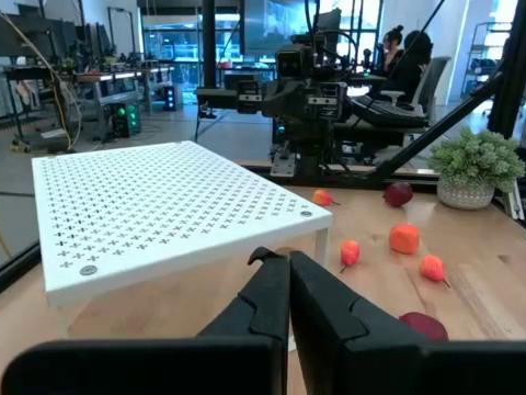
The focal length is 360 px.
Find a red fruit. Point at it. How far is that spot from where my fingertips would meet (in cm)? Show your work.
Where the fingertips would meet: pixel (285, 263), depth ≈ 11.0 cm
Red fruit: pixel (399, 191), depth ≈ 65.7 cm
Forward = object depth - fingertip depth = 65.7 - 11.0 = 54.7 cm
Right of the fingertips ≈ 26.3 cm
Down from the fingertips ≈ -3.7 cm
Distance = sqrt(forward^2 + right^2 + down^2) = sqrt(54.7^2 + 26.3^2 + (-3.7)^2) = 60.8 cm
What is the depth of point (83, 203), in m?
0.310
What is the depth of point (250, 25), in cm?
109.8
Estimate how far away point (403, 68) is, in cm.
337.5
